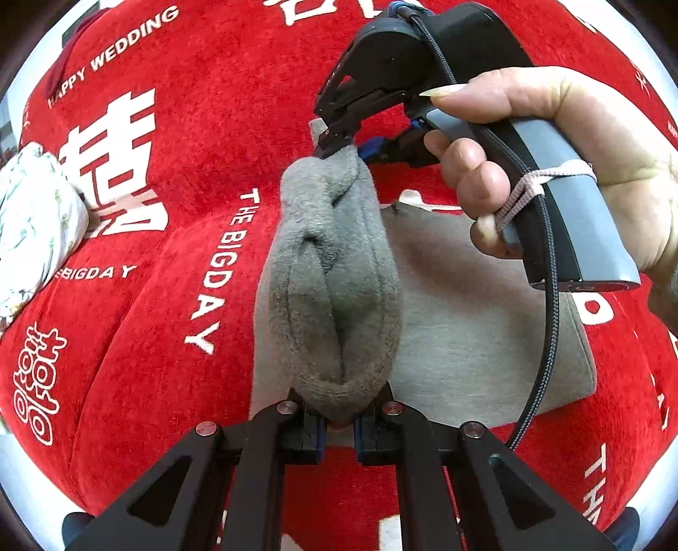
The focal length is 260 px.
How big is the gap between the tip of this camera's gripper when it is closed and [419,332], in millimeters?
101

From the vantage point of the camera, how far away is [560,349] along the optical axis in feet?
0.599

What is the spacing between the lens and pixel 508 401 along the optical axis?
163mm

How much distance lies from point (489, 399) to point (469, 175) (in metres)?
0.165

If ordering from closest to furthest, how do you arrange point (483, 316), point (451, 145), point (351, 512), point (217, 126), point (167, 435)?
point (451, 145)
point (351, 512)
point (167, 435)
point (483, 316)
point (217, 126)

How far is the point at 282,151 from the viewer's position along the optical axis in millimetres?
316

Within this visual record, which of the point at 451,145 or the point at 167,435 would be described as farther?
the point at 167,435

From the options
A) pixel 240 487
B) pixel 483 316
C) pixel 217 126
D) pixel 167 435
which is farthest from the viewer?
pixel 217 126

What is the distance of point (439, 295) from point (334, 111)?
179mm

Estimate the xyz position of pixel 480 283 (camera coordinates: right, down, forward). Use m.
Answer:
(0.141, -0.005, 0.239)

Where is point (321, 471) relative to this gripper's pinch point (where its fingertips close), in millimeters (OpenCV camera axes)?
(-13, 85, 11)

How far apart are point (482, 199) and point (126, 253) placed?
486 mm

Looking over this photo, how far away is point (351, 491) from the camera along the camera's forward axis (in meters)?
0.132

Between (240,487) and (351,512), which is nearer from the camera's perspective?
(240,487)

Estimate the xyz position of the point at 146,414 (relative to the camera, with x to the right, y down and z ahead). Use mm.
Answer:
(-165, 106, 158)

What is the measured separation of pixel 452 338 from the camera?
0.665 ft

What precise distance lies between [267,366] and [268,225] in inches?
8.40

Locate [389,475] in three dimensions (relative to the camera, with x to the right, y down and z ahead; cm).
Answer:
(3.1, 12.2, 13.8)

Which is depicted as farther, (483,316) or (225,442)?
(483,316)

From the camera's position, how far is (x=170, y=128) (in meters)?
0.306

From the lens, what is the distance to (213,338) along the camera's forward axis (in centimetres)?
21.0

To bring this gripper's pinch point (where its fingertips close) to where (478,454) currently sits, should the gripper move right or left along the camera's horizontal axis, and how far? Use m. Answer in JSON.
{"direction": "right", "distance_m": 0.038}

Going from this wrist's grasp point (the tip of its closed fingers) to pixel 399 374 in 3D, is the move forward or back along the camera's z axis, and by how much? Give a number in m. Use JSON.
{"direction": "forward", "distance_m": 0.054}

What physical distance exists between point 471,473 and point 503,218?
8.3 centimetres

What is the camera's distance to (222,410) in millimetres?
165

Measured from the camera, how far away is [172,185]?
0.345 m

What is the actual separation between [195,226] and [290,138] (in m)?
0.210
